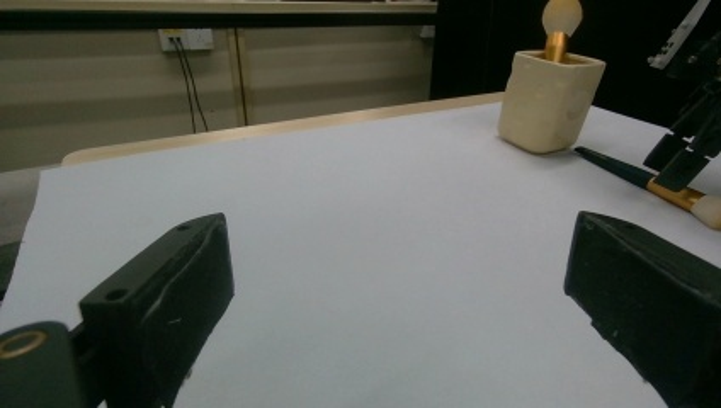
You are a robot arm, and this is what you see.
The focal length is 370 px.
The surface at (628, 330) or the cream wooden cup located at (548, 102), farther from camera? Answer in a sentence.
Out of the surface at (628, 330) and the cream wooden cup located at (548, 102), the one further from the camera is the cream wooden cup located at (548, 102).

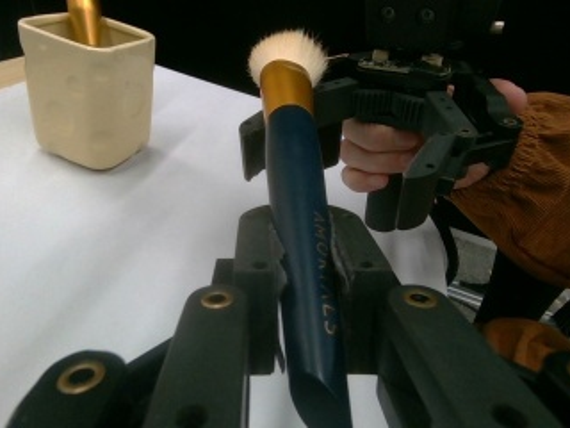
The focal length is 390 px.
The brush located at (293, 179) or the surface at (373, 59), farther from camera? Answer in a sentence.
Out of the brush located at (293, 179) and the surface at (373, 59), the one further from the camera is the surface at (373, 59).

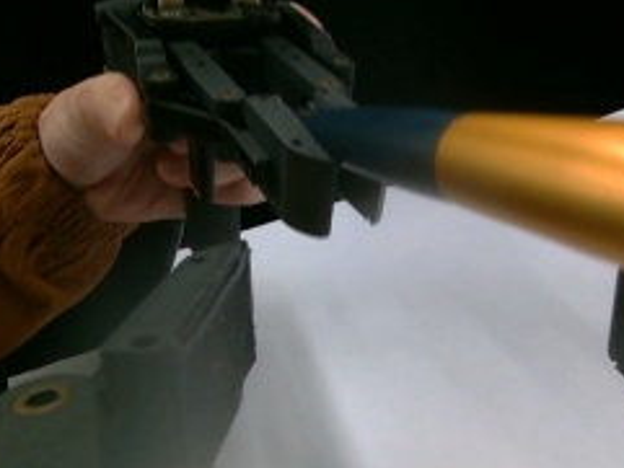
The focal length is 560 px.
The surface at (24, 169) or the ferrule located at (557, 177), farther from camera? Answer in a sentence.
Out of the surface at (24, 169) and the ferrule located at (557, 177), the one further from the camera is the surface at (24, 169).

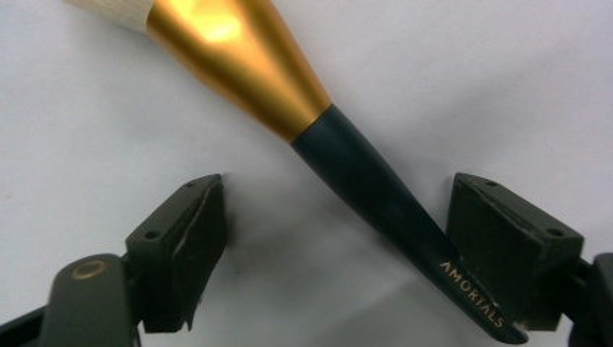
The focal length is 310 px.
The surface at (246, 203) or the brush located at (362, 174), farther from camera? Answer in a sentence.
Out of the surface at (246, 203) and the brush located at (362, 174), the one further from the camera is the surface at (246, 203).

